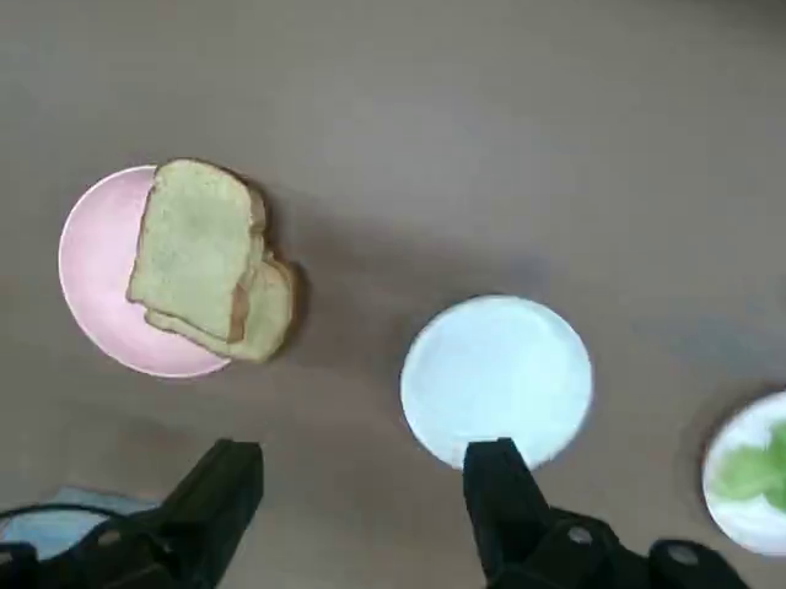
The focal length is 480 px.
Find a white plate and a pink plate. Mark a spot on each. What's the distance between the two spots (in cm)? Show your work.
White plate: pixel (498, 367), depth ≈ 47.3 cm
Pink plate: pixel (100, 236), depth ≈ 44.5 cm
Gap across the image ≈ 40.2 cm
Depth gap = 47.3 - 44.5 = 2.8 cm
Total distance = sqrt(gap across the image^2 + depth gap^2) = sqrt(40.2^2 + 2.8^2) = 40.3 cm
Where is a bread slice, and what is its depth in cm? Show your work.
Location: (200, 246)
Edge pixels: (183, 319), (218, 168)
Size in pixels = sqrt((218 - 183)^2 + (319 - 168)^2) = 155 px
Real size ≈ 14.1 cm
Depth = focal length * real size / size in pixels = 480 * 14.1 / 155 = 43.7 cm
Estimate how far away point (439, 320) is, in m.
0.458
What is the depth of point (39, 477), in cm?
51.9
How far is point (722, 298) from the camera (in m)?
0.461
